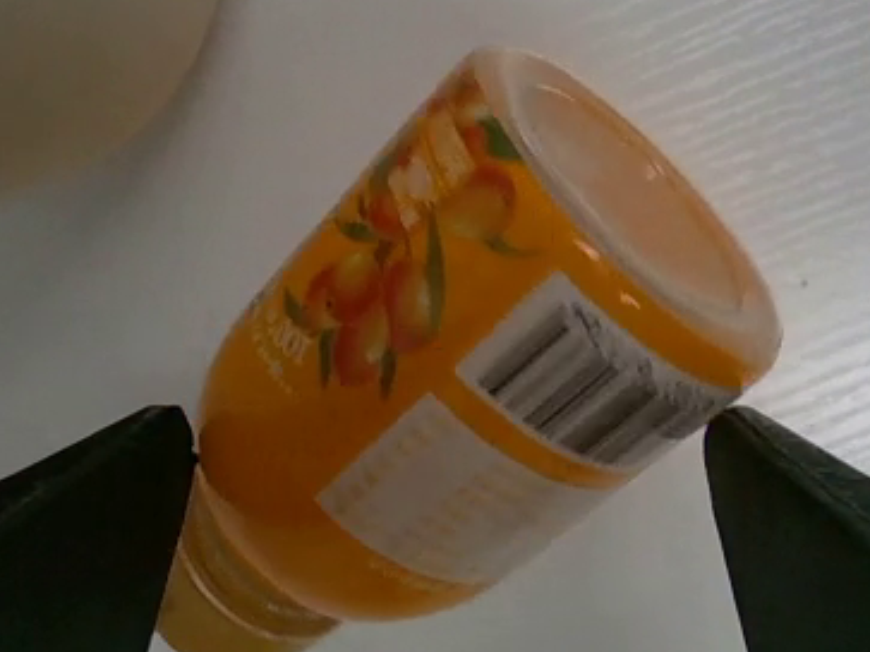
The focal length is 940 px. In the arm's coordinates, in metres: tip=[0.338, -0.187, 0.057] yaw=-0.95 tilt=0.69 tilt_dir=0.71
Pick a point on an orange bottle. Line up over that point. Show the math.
Orange bottle: pixel (518, 310)
Spot straight below the gripper: (444, 424)
Gap right in the picture: about 0.012 m
Gap up in the picture: about 0.024 m
Picture right, in the arm's axes = (cos(yaw), sin(yaw)) = (cos(-0.95), sin(-0.95)) = (0.582, -0.813)
Picture up, in the arm's axes = (-sin(yaw), cos(yaw)) = (0.813, 0.582)
Move = gap right * picture right + gap up * picture up = 0.012 * (0.582, -0.813) + 0.024 * (0.813, 0.582) = (0.026, 0.004) m
Target = tip + move = (0.338, -0.187) + (0.026, 0.004) = (0.364, -0.183) m
Length of the move = sqrt(0.026^2 + 0.004^2) = 0.026 m
Lined up before the move (within 0.02 m)? 0.026 >= 0.02, so no
